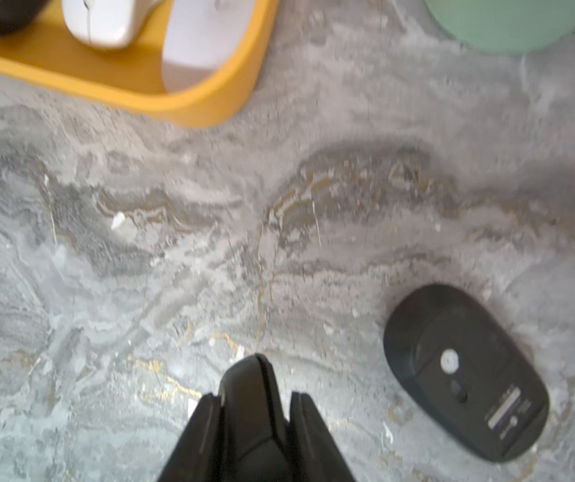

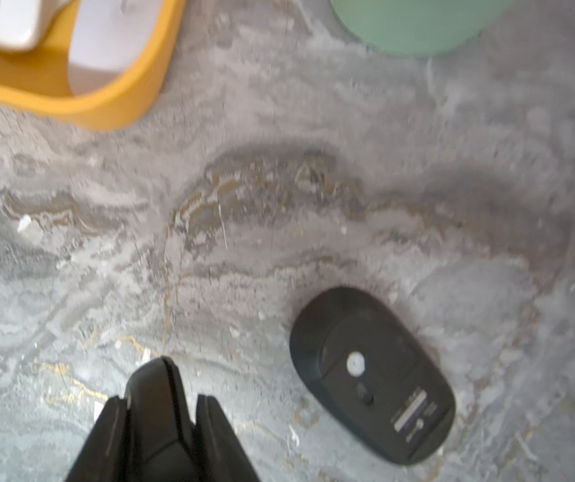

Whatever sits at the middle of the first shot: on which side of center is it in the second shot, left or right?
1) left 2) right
1
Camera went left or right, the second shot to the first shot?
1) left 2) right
1
